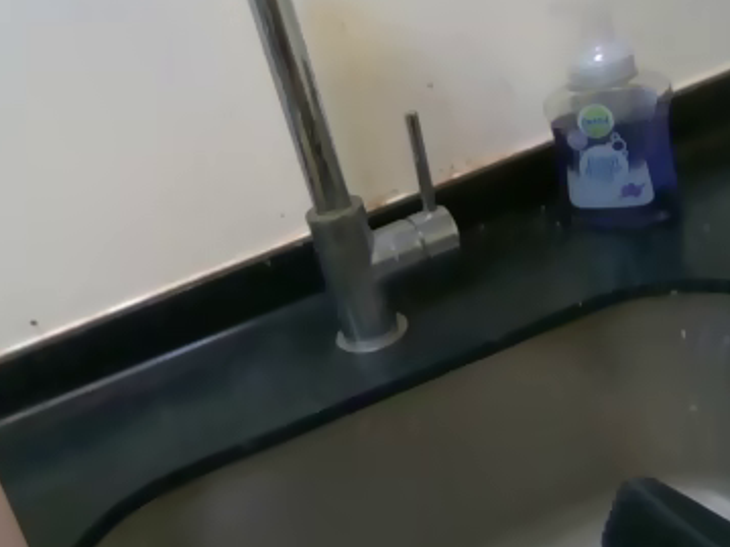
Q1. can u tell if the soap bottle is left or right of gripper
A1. Easy: right.

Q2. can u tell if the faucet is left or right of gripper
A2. Easy: right.

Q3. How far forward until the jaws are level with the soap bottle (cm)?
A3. 38.6 cm forward.

